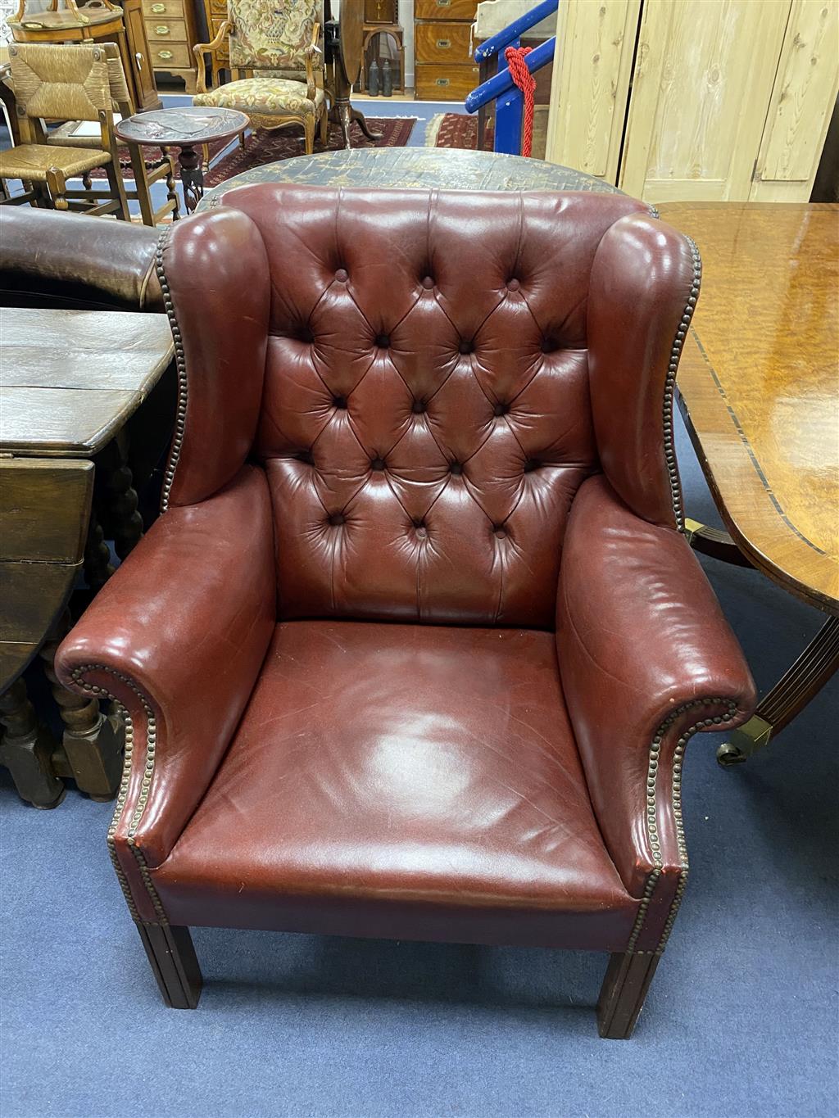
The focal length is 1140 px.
**Question:** Real size comparison: the red rope tassel versus the rolled leather armrest @ 180,654. Which is bigger?
**Answer:** The rolled leather armrest

**Question:** Give me the width of the leather seat cushion, please. No need to be exact. Say it as you would aloud.
**Answer:** Forty-six centimetres

**Question:** Work out whether the row of brass studs @ 673,382 or the red rope tassel is the more distant one.
**Answer:** The red rope tassel

**Question:** depth of the rolled leather armrest @ 180,654
No need to be exact. Say it as you would aloud.
**Answer:** One hundred thirty-seven centimetres

**Question:** How far off is the rolled leather armrest @ 180,654 from the row of brass studs @ 673,382? No need to be exact. Say it as you would aloud.
**Answer:** Seventy-one centimetres

**Question:** Width of the row of brass studs @ 673,382 please. No need to be exact. Say it as you would aloud.
**Answer:** One centimetre

